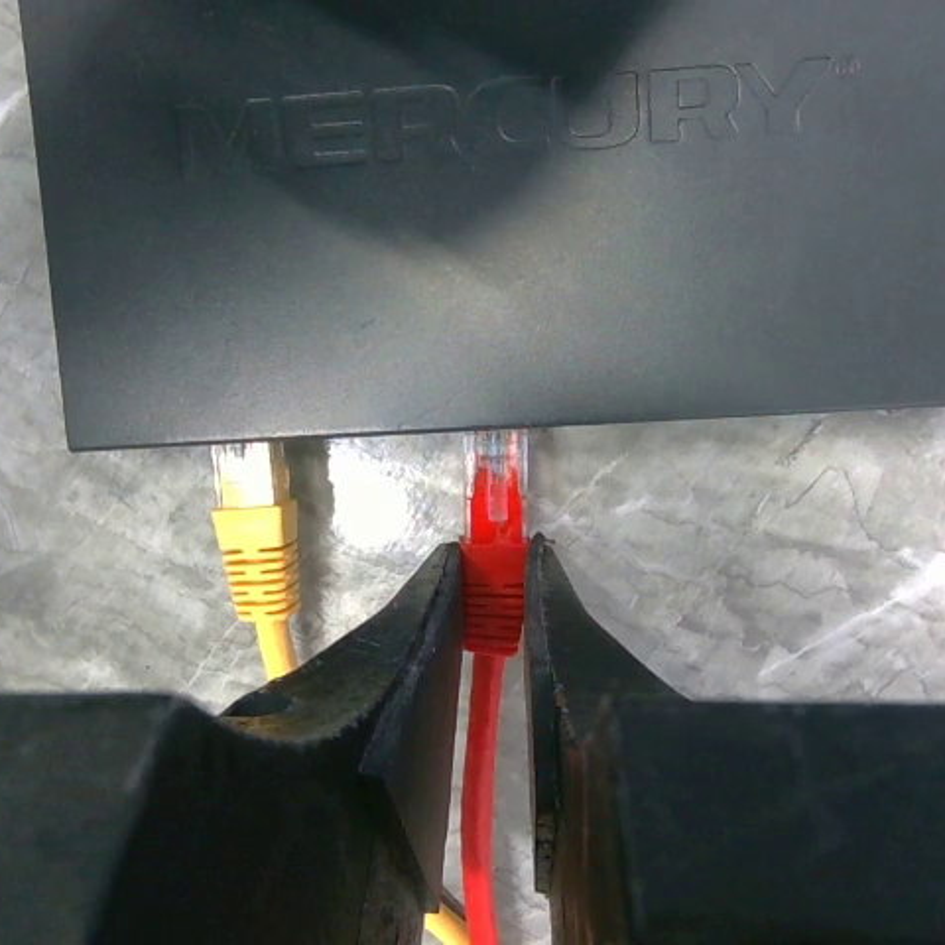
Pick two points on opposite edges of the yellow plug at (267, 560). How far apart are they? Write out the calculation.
True span ≈ 1.3 cm
Edge pixels: (224, 562), (295, 559)
Apparent span = √((295 - 224)² + (562 - 559)²) = 71 px
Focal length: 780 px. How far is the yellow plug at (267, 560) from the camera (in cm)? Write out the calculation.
Distance = focal length · true span / apparent span = 780 · 1.3 / 71 = 14.3 cm
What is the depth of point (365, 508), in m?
0.157
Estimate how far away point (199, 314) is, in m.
0.128
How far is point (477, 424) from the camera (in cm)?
12.9
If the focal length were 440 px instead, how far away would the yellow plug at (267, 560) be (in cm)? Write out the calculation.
Distance = focal length · true span / apparent span = 440 · 1.3 / 71 = 8.1 cm
